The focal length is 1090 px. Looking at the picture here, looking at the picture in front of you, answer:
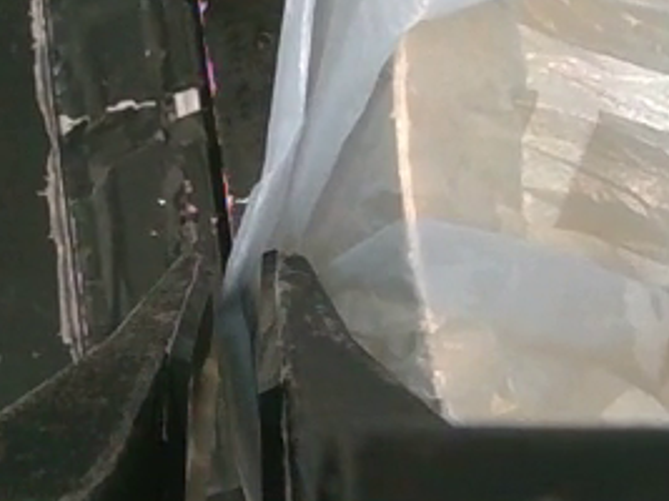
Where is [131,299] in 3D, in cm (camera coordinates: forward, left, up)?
(41.2, 7.7, -1.8)

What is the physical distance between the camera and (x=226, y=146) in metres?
0.400

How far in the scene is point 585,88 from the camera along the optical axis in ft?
0.566

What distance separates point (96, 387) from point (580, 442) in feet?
0.219

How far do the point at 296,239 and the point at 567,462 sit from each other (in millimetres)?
119

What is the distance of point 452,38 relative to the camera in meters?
0.161

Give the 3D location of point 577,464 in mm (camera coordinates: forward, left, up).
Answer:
(35, -7, -7)

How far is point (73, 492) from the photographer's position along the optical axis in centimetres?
6.8

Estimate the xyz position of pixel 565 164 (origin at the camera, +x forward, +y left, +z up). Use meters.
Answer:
(0.173, -0.036, 0.014)

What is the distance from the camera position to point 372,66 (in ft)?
0.492

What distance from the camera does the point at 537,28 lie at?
6.79 inches

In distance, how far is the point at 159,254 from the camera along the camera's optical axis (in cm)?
40.8

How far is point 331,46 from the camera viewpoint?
0.488 ft

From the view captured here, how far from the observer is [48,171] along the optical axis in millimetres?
422
